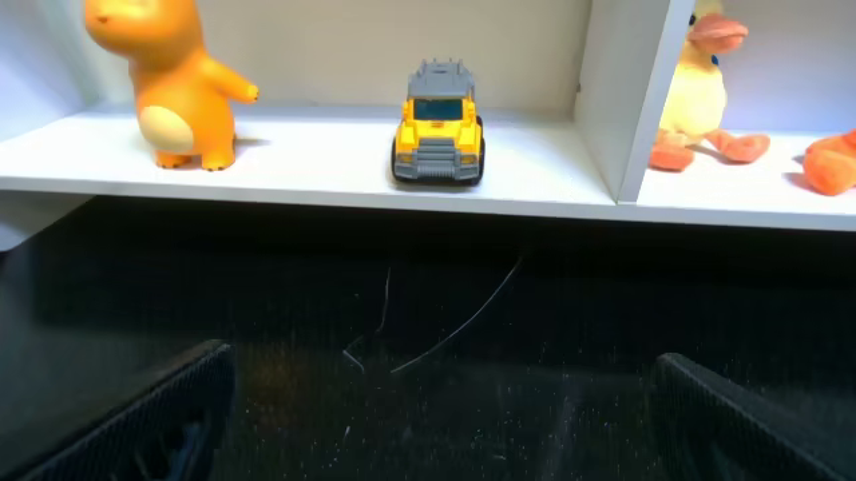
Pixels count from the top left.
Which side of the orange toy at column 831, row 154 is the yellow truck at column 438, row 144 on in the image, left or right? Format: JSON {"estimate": "left"}
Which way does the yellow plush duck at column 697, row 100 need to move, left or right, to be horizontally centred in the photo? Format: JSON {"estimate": "left"}
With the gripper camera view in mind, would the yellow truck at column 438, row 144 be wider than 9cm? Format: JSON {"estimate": false}
